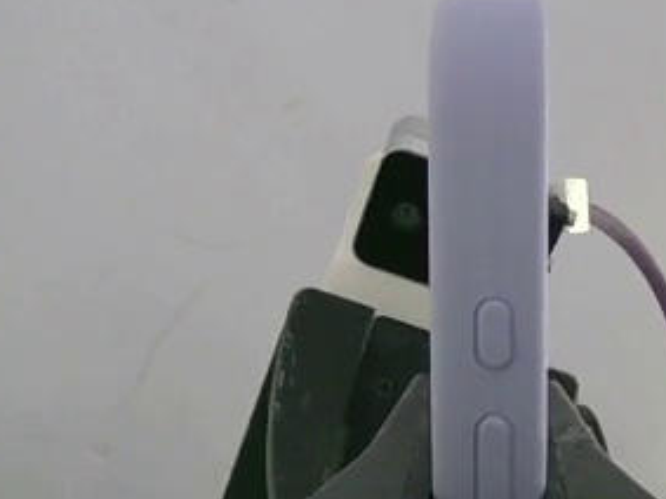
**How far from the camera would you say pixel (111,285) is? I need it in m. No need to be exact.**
Approx. 0.79 m.

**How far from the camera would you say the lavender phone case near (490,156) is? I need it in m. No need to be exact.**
Approx. 0.09 m.

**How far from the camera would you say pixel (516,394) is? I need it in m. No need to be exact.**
Approx. 0.09 m.

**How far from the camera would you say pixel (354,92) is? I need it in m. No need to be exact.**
Approx. 0.78 m.

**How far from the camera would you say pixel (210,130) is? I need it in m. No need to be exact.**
Approx. 0.78 m.

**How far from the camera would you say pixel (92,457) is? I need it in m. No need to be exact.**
Approx. 0.81 m.

